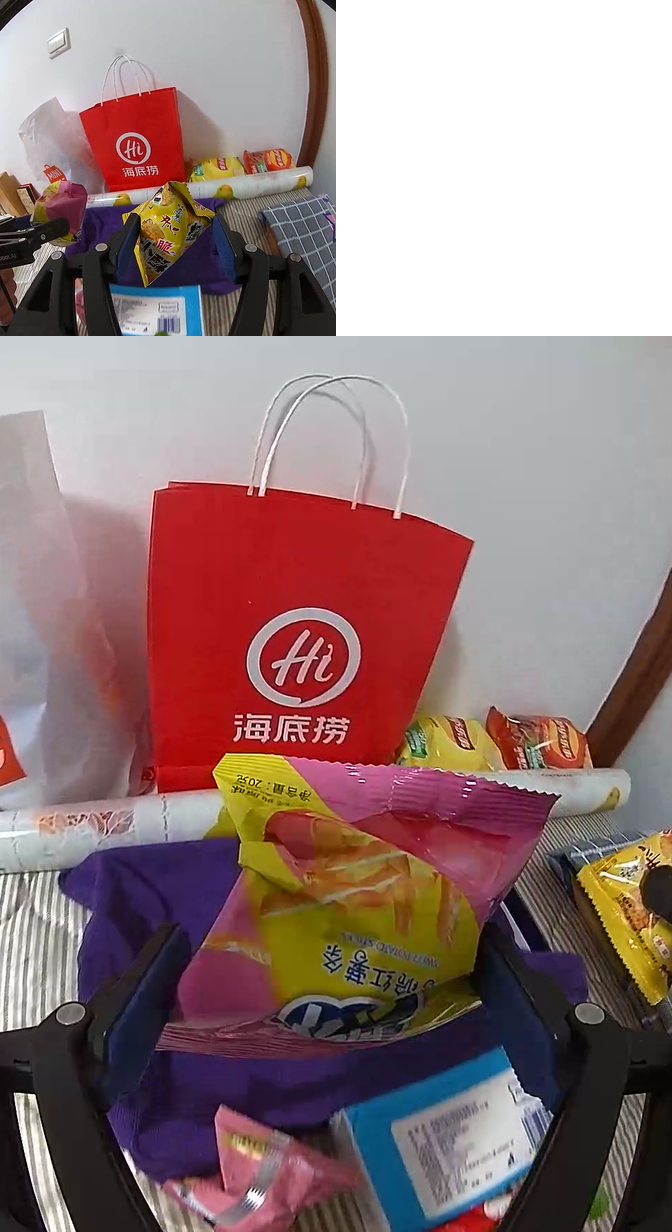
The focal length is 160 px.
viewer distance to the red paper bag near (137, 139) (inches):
13.8
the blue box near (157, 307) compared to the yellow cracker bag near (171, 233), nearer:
yellow cracker bag
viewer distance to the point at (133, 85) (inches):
15.2
